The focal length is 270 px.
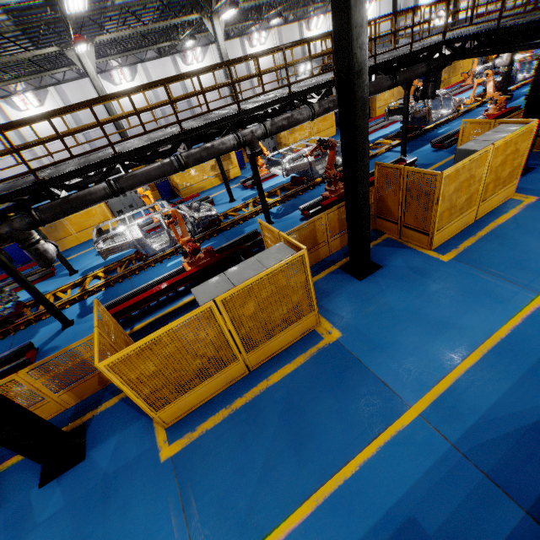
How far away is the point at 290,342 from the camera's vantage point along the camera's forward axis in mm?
6293

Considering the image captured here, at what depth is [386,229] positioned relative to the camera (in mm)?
8789

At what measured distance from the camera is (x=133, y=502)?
15.0 ft

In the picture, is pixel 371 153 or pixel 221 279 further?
pixel 371 153

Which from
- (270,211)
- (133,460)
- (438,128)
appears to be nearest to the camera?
(133,460)

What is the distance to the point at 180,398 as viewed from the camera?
17.4 ft

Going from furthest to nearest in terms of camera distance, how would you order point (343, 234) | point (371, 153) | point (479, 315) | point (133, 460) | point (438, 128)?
1. point (438, 128)
2. point (371, 153)
3. point (343, 234)
4. point (479, 315)
5. point (133, 460)

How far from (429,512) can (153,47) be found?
94.4ft

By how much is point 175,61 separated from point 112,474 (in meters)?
34.7

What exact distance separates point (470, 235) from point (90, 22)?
21.1 meters

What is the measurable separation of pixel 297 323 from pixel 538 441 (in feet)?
13.6

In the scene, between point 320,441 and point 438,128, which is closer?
point 320,441

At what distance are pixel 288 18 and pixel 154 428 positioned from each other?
41561 millimetres

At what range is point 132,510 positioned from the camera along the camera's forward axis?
4.48m

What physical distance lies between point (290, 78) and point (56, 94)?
24275 millimetres

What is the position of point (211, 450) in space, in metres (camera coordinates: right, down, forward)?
(-1.07, 3.29, 4.91)

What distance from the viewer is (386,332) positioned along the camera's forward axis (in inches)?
235

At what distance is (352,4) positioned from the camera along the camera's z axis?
430 centimetres

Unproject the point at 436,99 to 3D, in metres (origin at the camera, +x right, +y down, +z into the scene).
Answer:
(9.92, -10.12, 16.08)

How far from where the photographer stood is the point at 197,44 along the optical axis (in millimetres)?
28078

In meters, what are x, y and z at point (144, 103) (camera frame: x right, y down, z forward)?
(-12.99, -17.28, 28.00)

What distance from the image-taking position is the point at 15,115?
23.7 m

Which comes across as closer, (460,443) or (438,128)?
(460,443)
